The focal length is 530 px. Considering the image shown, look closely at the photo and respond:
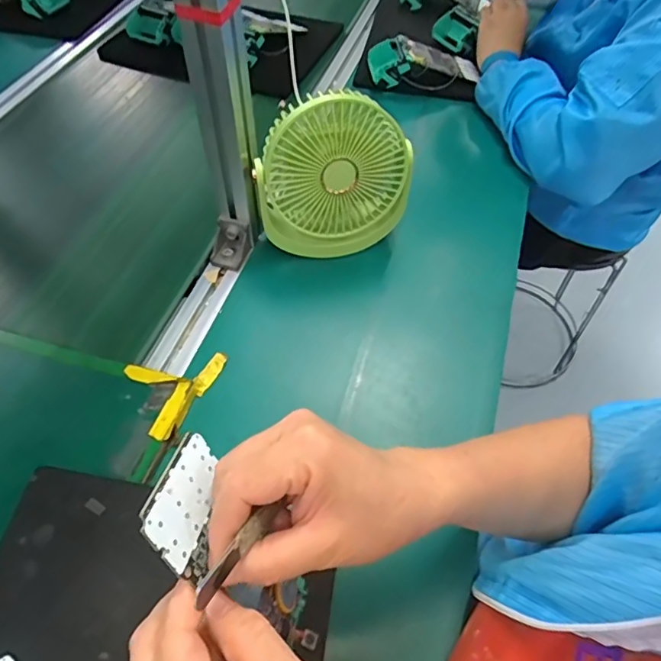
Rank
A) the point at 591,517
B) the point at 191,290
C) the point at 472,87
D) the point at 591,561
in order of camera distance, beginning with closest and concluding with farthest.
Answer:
the point at 591,561 → the point at 591,517 → the point at 191,290 → the point at 472,87

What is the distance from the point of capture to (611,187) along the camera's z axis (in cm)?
70.1

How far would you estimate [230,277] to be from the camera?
596 millimetres

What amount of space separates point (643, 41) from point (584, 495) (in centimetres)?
53.6

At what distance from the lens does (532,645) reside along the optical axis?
0.28m

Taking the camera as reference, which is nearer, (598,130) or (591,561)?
(591,561)

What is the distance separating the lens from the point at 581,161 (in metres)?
0.64

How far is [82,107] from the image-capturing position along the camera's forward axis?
35.22 inches

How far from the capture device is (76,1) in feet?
3.21

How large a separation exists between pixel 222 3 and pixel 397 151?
0.23 m

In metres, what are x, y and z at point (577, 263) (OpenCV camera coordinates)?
(0.480, -0.130, 1.031)

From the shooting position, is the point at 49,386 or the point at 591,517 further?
the point at 49,386

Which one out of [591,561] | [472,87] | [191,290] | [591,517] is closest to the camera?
[591,561]

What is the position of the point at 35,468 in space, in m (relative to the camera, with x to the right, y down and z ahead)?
(-0.244, 0.114, 0.439)

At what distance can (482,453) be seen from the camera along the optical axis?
0.34 meters

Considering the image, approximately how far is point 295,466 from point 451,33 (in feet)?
2.79

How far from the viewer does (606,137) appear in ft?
2.06

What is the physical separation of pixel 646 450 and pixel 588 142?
0.45 metres

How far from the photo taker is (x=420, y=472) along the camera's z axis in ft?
0.97

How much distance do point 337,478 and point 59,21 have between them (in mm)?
1063

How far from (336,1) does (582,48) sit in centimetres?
59.6

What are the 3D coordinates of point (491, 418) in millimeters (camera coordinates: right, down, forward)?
(145, 79, 478)
